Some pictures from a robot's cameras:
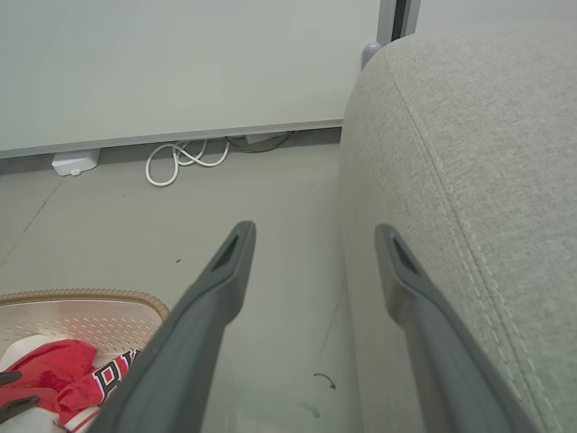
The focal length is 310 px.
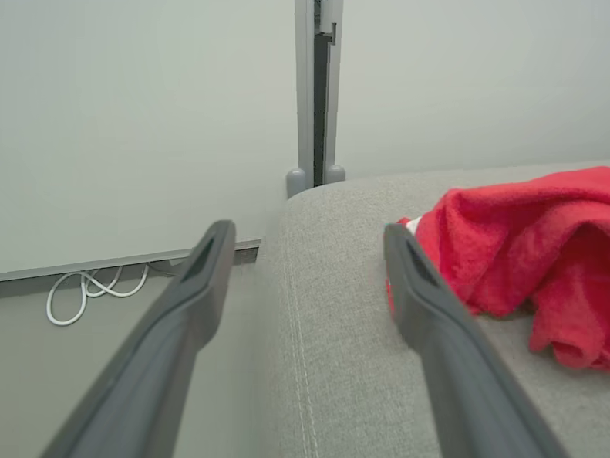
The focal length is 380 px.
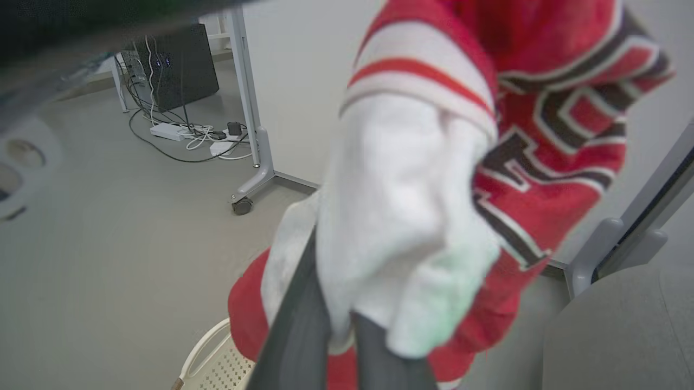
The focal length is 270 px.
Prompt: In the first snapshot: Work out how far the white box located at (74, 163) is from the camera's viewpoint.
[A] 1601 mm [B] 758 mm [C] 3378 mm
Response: B

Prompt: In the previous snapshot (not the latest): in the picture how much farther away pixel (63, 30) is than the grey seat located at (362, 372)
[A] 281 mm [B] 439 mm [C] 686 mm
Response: A

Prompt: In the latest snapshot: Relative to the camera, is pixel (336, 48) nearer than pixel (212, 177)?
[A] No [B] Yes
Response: B

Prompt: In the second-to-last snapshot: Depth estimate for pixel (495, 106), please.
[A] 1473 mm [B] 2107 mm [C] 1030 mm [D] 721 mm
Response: D

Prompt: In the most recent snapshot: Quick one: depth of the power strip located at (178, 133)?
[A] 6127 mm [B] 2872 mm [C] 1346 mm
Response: C

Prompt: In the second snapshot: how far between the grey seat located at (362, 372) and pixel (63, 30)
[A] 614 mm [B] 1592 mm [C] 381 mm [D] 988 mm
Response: A

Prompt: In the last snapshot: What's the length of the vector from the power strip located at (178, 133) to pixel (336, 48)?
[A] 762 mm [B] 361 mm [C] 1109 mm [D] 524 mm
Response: C

